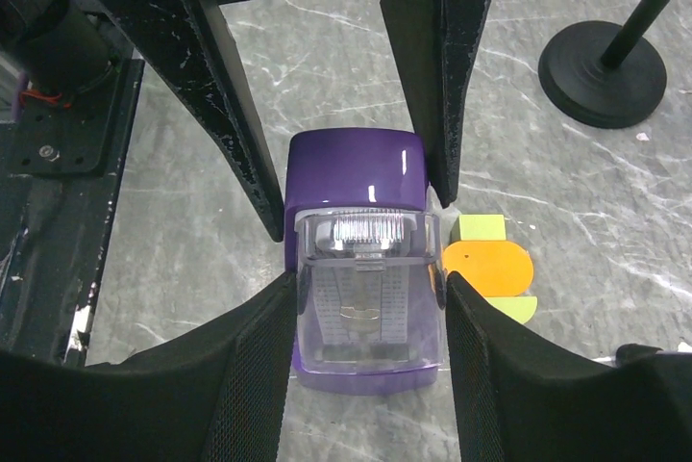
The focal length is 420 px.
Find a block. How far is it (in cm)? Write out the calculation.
Location: (475, 226)
Edges: (452, 228), (505, 226)
Span in the image = sqrt((505 - 452)**2 + (228 - 226)**2) = 53 px
Physical span ~ 3.6 cm
Distance from the camera = focal length * physical span / span in the image = 420 * 3.6 / 53 = 28.5 cm
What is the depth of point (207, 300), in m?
0.296
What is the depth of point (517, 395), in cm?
6.4
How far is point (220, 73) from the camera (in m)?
0.093
